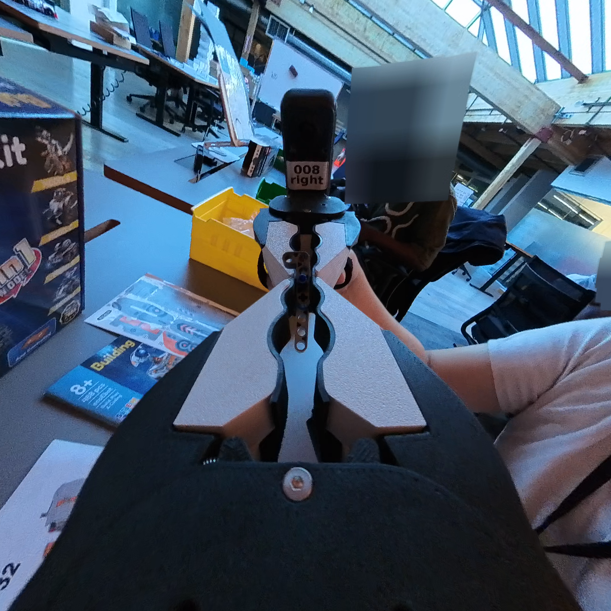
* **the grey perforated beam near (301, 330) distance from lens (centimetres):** 14.6
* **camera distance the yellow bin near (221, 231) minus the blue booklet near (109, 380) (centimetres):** 18.2
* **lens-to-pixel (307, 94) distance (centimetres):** 19.5
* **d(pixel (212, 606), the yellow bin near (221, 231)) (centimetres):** 47.5
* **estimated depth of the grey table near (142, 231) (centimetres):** 50.0
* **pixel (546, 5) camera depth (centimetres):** 421.4
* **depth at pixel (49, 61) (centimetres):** 350.4
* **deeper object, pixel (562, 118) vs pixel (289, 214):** pixel (562, 118)
